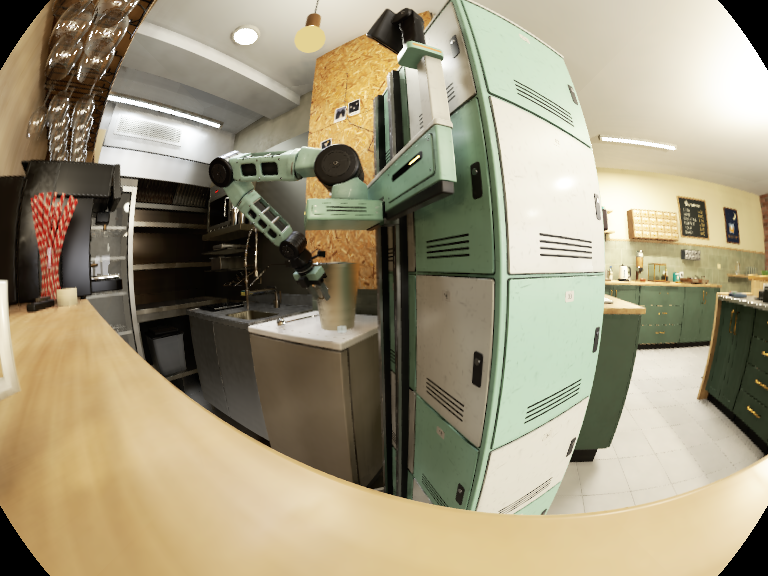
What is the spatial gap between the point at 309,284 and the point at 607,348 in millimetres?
1391

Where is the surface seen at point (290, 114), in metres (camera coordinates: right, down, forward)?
(-0.801, -1.486, 1.845)

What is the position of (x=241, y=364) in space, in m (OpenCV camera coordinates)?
(-0.818, 0.439, 1.334)

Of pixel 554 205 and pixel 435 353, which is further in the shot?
pixel 435 353

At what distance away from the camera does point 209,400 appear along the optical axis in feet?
5.41

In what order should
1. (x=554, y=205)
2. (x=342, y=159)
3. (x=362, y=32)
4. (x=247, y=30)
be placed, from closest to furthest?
1. (x=554, y=205)
2. (x=342, y=159)
3. (x=247, y=30)
4. (x=362, y=32)

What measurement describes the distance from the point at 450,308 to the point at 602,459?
5.243 ft

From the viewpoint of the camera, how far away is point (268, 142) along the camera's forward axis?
197.6 cm

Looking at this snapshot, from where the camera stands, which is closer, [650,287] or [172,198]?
[172,198]

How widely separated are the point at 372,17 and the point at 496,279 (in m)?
1.72

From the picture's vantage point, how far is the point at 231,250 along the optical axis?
1.95 meters

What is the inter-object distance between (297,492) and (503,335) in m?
0.37

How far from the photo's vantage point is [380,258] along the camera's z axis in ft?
2.51

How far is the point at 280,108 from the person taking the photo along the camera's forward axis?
179.2 cm

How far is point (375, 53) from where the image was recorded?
1.12 metres

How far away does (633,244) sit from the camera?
267.2 cm

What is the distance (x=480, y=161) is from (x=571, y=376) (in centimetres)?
45.7

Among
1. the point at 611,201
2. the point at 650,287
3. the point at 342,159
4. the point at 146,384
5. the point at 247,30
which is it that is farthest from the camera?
the point at 611,201

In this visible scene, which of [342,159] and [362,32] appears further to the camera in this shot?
[362,32]

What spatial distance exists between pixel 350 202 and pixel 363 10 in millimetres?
1437

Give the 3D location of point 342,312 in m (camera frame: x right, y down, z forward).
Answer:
(-0.167, 0.098, 1.058)

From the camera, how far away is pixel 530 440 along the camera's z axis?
1.350 feet

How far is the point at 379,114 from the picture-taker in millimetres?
729
